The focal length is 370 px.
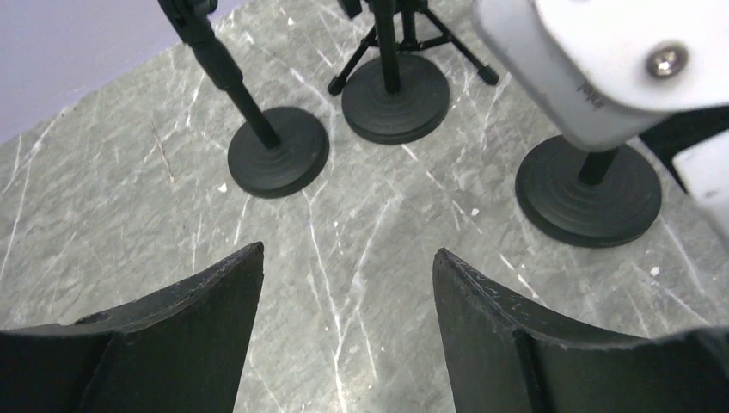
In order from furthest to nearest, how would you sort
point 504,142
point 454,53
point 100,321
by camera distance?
1. point 454,53
2. point 504,142
3. point 100,321

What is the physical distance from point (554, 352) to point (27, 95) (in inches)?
25.73

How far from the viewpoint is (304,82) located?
442mm

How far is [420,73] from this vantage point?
391 mm

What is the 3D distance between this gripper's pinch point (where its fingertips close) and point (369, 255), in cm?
18.7

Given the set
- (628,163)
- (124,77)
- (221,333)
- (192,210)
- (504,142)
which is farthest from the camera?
(124,77)

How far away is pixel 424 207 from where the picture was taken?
344mm

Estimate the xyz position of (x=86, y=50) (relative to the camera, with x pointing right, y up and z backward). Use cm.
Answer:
(-36.2, 20.7, -47.9)

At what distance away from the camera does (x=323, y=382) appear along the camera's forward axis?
0.970ft

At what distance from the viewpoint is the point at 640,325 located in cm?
27.2

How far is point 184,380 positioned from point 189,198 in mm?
353

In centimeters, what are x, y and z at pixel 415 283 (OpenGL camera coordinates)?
(4.4, -6.3, -31.6)

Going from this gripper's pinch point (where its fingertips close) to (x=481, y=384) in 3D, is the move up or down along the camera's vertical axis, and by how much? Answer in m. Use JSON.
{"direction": "down", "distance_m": 0.024}

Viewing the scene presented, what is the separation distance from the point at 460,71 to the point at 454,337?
35.7cm

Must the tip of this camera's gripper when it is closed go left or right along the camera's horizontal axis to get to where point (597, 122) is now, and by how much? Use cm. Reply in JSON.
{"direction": "right", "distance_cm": 5.1}

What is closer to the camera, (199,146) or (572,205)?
(572,205)

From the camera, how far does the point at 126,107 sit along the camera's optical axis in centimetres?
48.2

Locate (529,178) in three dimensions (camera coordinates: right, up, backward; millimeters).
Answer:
(144, 26, -319)

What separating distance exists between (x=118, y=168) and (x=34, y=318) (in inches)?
6.98

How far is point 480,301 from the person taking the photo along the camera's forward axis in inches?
3.53

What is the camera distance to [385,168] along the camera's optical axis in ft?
1.215

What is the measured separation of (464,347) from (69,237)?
0.468 metres

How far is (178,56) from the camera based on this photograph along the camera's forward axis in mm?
508

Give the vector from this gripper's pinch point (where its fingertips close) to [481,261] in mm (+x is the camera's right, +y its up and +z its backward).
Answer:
(106, -27, -164)

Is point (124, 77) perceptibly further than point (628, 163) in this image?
Yes

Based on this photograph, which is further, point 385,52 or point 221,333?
point 385,52

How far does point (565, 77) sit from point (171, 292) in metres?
0.099
